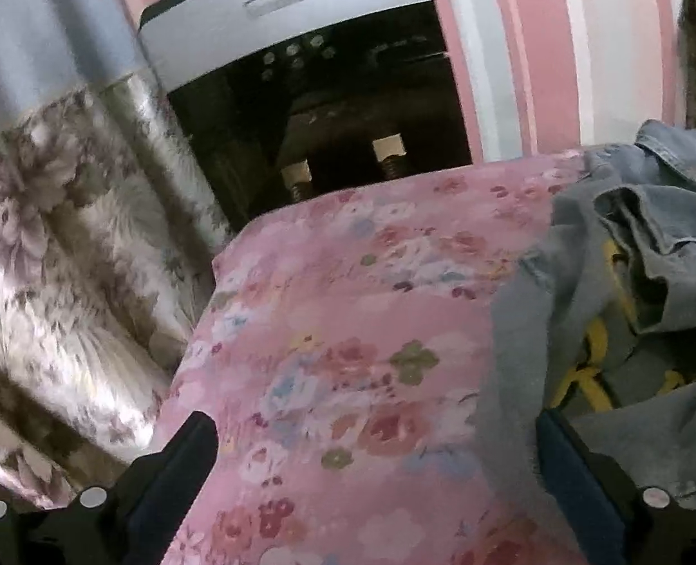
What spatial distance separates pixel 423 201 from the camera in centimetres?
34.2

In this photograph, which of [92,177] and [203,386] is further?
[92,177]

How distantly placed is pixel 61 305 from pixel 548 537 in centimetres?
41.3

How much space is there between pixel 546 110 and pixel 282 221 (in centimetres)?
65.8

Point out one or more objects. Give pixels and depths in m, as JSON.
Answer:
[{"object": "pink floral bedspread", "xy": [346, 383], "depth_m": 0.216}]

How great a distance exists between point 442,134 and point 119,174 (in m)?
0.440

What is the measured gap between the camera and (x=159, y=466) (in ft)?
0.258

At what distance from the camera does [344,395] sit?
0.690 ft

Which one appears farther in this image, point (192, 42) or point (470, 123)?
point (470, 123)

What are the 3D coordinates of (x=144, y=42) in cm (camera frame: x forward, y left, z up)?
(38.3, 25.7, 30.2)

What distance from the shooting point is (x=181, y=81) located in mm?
420

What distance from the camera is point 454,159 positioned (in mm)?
506

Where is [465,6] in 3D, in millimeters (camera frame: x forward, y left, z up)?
(599, -212, 532)

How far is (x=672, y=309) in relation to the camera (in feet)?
0.412

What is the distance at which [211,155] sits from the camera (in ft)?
1.610

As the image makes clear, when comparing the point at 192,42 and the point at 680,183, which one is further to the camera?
the point at 192,42

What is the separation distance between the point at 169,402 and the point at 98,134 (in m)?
0.405

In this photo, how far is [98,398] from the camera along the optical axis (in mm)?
347
